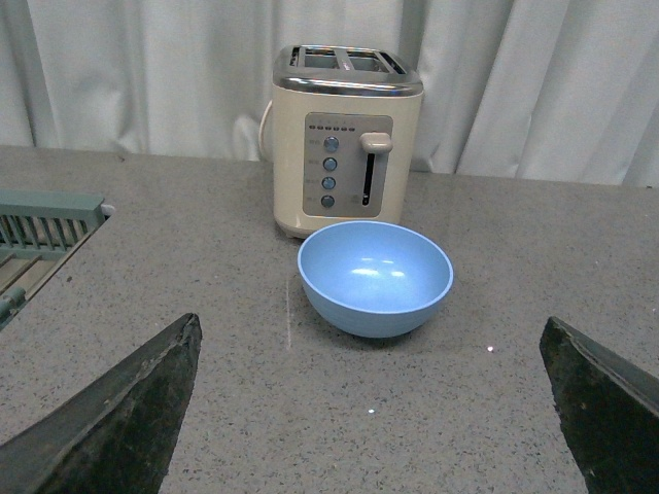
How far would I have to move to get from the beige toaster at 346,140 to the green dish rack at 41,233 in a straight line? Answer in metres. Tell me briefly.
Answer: About 0.450 m apart.
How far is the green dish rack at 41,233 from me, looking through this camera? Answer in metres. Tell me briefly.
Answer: Looks like 0.563 m.
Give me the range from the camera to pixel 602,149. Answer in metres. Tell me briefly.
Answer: About 0.671 m from the camera.
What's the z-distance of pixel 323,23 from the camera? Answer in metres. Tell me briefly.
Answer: It's 0.585 m away.
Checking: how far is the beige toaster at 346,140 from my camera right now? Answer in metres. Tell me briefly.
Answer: Maybe 0.409 m.
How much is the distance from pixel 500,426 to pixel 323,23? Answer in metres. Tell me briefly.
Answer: It's about 0.555 m.
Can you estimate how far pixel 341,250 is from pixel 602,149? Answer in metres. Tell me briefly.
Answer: 0.532 m or so.
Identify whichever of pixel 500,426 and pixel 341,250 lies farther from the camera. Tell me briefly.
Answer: Pixel 341,250, by depth.
